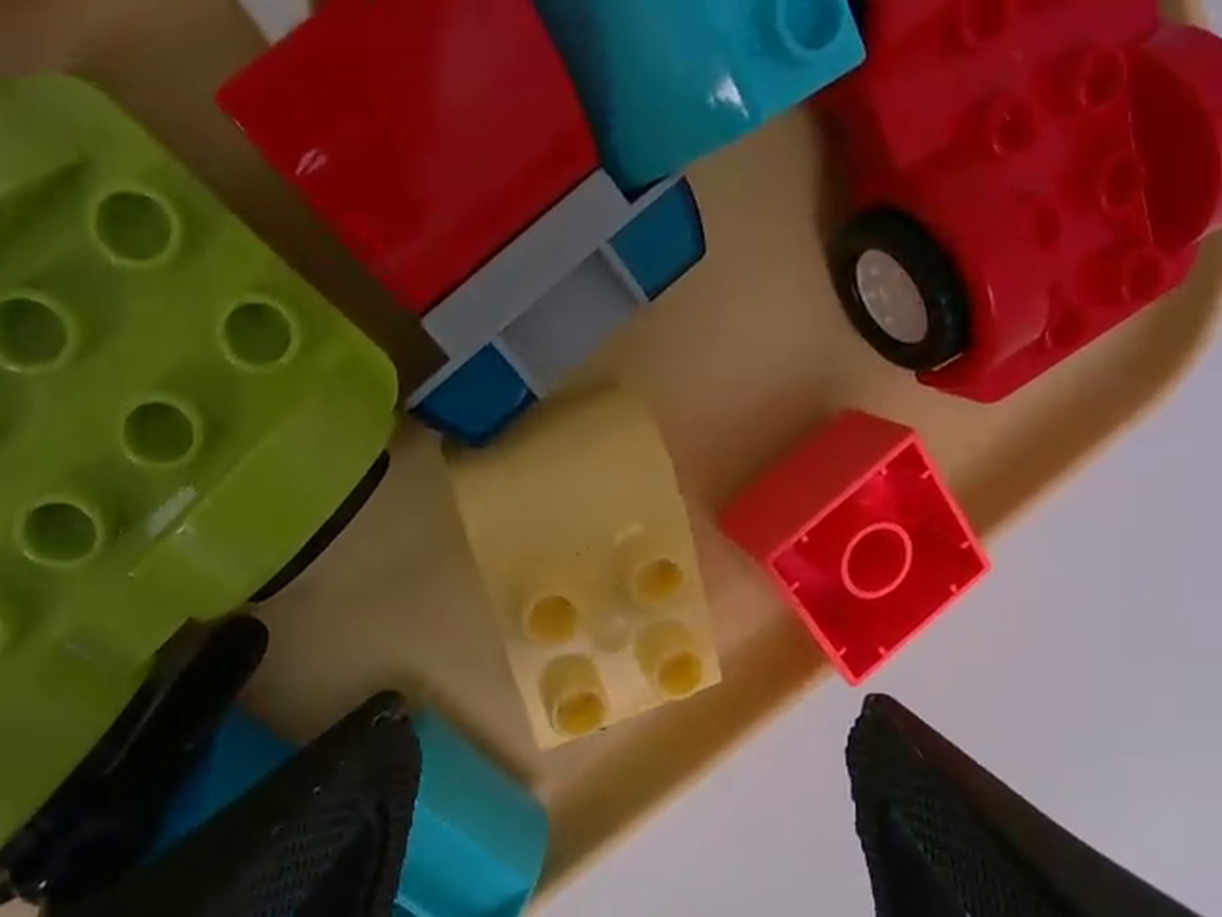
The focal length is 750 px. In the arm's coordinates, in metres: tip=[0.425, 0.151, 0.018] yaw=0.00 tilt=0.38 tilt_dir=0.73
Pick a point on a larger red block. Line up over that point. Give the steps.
Larger red block: pixel (426, 123)
Going straight down, the gripper lands at: (593, 665)
Offset right in the picture ≈ -0.021 m
Offset up in the picture ≈ 0.073 m
Picture right, in the arm's axes = (cos(yaw), sin(yaw)) = (cos(0.00), sin(0.00)) = (1.000, 0.000)
Picture up, in the arm's axes = (-sin(yaw), cos(yaw)) = (0.000, 1.000)
Move = offset right * picture right + offset up * picture up = -0.021 * (1.000, 0.000) + 0.073 * (0.000, 1.000) = (-0.021, 0.073) m
New position = tip + move = (0.425, 0.151) + (-0.021, 0.073) = (0.404, 0.224) m
Length of the move = sqrt((-0.021)^2 + 0.073^2) = 0.076 m
Lined up to begin with (within 0.02 m)? 0.076 >= 0.02, so no
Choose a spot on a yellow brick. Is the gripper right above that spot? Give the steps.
Yellow brick: pixel (575, 514)
Going straight down, the gripper lands at: (593, 665)
Offset right in the picture ≈ -0.002 m
Offset up in the picture ≈ 0.024 m
Picture right, in the arm's axes = (cos(yaw), sin(yaw)) = (cos(0.00), sin(0.00)) = (1.000, 0.000)
Picture up, in the arm's axes = (-sin(yaw), cos(yaw)) = (0.000, 1.000)
Move = offset right * picture right + offset up * picture up = -0.002 * (1.000, 0.000) + 0.024 * (0.000, 1.000) = (-0.002, 0.024) m
New position = tip + move = (0.425, 0.151) + (-0.002, 0.024) = (0.423, 0.175) m
Length of the move = sqrt((-0.002)^2 + 0.024^2) = 0.024 m
Lined up (within 0.02 m)? 0.024 >= 0.02, so no
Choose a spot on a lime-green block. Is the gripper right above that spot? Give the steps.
Lime-green block: pixel (193, 405)
Going straight down, the gripper lands at: (593, 665)
Offset right in the picture ≈ -0.048 m
Offset up in the picture ≈ 0.043 m
Picture right, in the arm's axes = (cos(yaw), sin(yaw)) = (cos(0.00), sin(0.00)) = (1.000, 0.000)
Picture up, in the arm's axes = (-sin(yaw), cos(yaw)) = (0.000, 1.000)
Move = offset right * picture right + offset up * picture up = -0.048 * (1.000, 0.000) + 0.043 * (0.000, 1.000) = (-0.048, 0.043) m
New position = tip + move = (0.425, 0.151) + (-0.048, 0.043) = (0.377, 0.194) m
Length of the move = sqrt((-0.048)^2 + 0.043^2) = 0.064 m
Lined up (within 0.02 m)? 0.064 >= 0.02, so no
